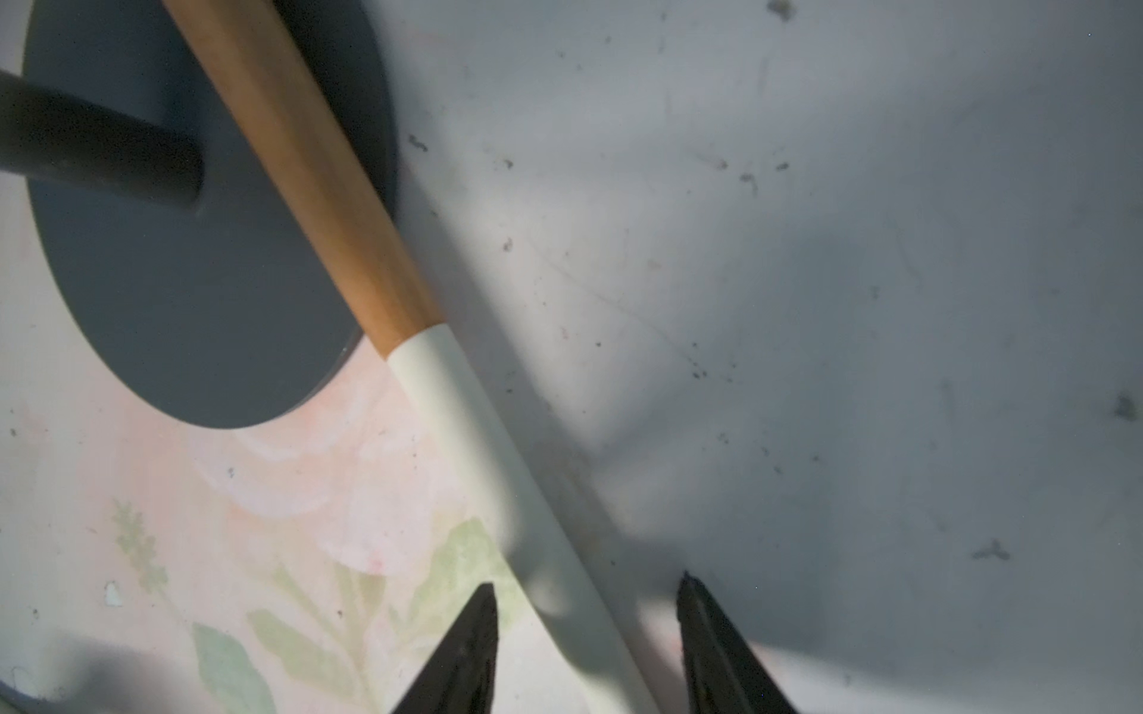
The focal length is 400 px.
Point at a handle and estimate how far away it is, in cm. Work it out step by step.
Location: (240, 40)
Endpoints: (272, 180), (345, 136)
Apparent size = sqrt((345 - 272)^2 + (180 - 136)^2) = 85 px
True size ≈ 1.8 cm
Distance from the camera = focal length * true size / apparent size = 400 * 1.8 / 85 = 8.5 cm
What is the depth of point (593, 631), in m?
0.094
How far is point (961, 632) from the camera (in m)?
0.082
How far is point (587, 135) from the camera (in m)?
0.089
